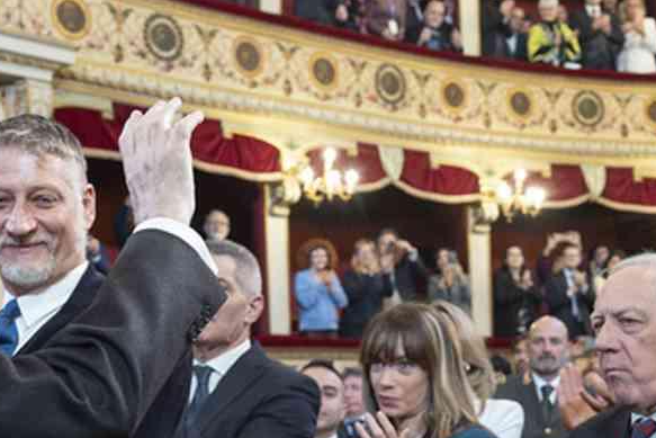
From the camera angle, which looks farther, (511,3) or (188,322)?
(511,3)

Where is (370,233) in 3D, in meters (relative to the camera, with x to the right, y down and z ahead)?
(0.49, 0.17, 12.86)

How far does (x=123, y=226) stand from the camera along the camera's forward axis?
8083 mm

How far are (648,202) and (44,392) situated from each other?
1277 cm

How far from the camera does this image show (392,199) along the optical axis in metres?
12.8

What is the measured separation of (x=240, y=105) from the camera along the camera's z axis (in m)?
9.60

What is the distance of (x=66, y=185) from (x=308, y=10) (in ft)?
30.1

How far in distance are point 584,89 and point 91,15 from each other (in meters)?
6.44

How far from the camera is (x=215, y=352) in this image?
2.51m

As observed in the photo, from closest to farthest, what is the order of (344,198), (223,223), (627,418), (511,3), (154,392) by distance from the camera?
1. (154,392)
2. (627,418)
3. (223,223)
4. (344,198)
5. (511,3)

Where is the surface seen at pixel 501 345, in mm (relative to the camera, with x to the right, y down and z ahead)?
(1731, 1274, 11219)

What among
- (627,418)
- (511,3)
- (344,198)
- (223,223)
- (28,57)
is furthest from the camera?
(511,3)

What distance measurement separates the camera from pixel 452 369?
2510 mm

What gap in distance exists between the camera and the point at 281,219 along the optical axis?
10.3 m

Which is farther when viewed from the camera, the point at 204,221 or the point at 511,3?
the point at 511,3

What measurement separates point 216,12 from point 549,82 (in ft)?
14.9

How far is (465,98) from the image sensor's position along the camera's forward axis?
38.5ft

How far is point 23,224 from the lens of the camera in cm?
170

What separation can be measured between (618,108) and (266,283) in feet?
17.0

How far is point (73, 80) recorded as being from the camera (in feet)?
27.0

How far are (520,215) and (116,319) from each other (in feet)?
41.4

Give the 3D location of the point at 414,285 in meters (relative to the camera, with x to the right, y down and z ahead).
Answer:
(0.80, 0.62, 10.38)

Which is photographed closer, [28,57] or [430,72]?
[28,57]
